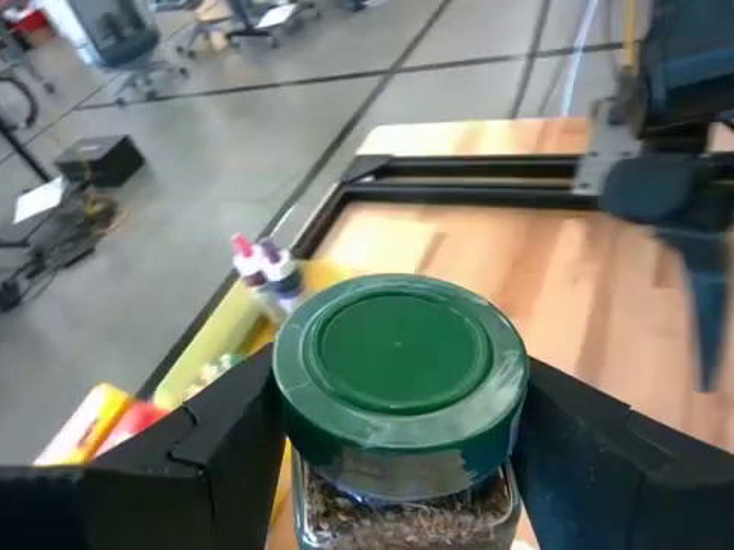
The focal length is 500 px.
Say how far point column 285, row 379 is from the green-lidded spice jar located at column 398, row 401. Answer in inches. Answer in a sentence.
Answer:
Between point column 285, row 379 and the green-lidded spice jar located at column 398, row 401, the distance is 0.8 in.
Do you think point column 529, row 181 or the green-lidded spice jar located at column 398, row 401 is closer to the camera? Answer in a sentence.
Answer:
From the camera's viewpoint, the closer of point column 529, row 181 and the green-lidded spice jar located at column 398, row 401 is the green-lidded spice jar located at column 398, row 401.
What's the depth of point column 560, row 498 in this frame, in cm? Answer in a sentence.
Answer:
Point column 560, row 498 is at a depth of 7.8 cm.
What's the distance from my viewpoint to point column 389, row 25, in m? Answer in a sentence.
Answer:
Seen from the camera, point column 389, row 25 lies at a depth of 3.507 m.
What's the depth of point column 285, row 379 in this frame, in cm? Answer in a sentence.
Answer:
From where the picture was taken, point column 285, row 379 is about 8.5 cm away.
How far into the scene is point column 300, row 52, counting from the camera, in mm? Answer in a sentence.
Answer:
Point column 300, row 52 lies at roughly 3697 mm from the camera.
